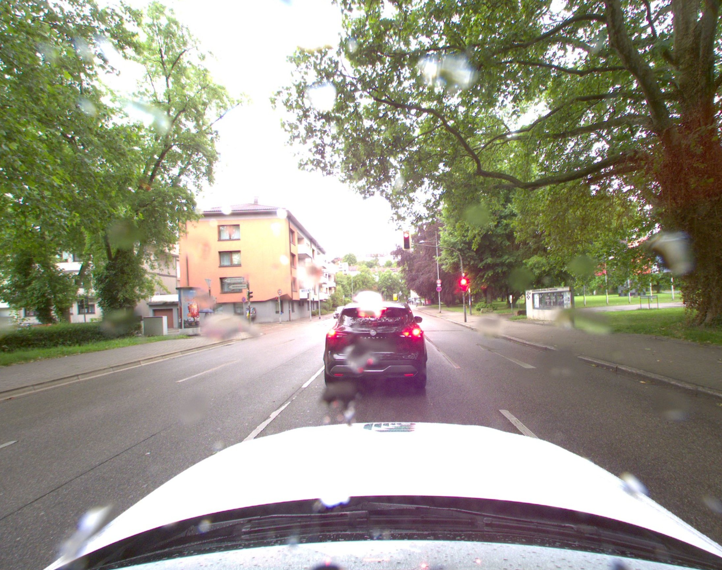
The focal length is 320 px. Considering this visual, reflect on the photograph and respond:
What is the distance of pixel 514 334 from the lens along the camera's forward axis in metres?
13.0

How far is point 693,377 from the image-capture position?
4988 millimetres

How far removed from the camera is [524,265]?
29375mm

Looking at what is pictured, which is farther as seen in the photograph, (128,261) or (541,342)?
(128,261)

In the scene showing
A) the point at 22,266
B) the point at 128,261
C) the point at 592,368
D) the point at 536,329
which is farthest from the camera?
the point at 22,266

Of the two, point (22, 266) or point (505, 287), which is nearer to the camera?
point (22, 266)

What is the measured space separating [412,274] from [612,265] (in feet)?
137

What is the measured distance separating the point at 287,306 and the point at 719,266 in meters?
33.3

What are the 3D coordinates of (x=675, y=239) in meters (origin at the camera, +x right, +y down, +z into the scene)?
(8.79, -1.26, 8.30)

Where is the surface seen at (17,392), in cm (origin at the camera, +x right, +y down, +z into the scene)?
(-736, 230, 736)

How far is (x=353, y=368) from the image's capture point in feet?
16.6

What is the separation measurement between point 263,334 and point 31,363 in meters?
11.1

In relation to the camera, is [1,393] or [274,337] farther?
[274,337]

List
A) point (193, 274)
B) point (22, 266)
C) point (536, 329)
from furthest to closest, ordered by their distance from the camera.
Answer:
point (193, 274) > point (22, 266) > point (536, 329)

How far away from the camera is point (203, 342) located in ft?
50.4

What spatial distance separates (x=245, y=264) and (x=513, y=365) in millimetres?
32118

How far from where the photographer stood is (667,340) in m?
8.20

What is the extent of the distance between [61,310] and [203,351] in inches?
563

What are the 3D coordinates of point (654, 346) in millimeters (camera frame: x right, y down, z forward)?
(7598, 1576, 7596)

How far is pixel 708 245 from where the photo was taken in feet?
27.4

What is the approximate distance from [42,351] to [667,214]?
2144 centimetres

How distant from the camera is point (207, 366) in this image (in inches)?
364

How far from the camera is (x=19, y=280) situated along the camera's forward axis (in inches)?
802
